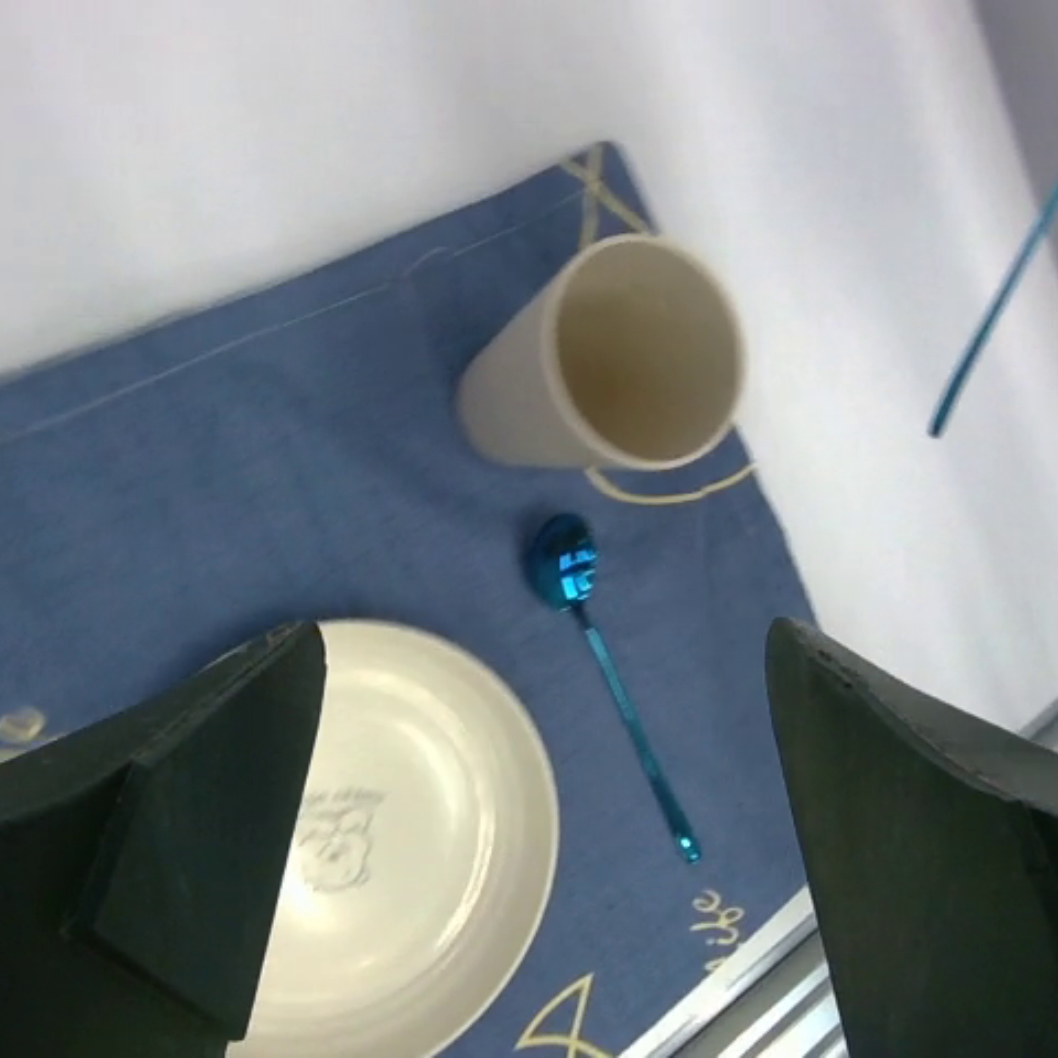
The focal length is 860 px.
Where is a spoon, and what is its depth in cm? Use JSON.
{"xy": [560, 560], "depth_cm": 41.3}
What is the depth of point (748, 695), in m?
0.48
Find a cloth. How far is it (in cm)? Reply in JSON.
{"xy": [47, 541], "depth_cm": 33.7}
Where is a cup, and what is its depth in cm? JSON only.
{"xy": [616, 373], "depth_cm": 40.1}
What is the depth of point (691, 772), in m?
0.47
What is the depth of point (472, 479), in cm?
41.9
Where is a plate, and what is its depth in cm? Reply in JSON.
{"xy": [419, 876], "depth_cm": 39.7}
